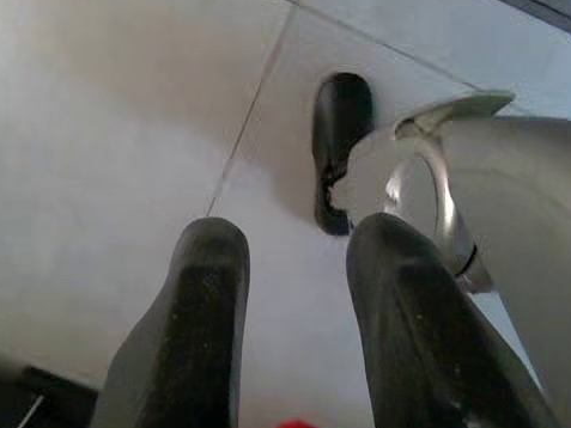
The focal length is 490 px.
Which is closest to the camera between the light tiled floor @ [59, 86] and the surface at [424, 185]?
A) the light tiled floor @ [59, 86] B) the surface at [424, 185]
B)
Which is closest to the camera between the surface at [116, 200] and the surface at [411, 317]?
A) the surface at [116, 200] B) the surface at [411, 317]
B)
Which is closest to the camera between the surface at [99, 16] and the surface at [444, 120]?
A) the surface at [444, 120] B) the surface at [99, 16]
A)
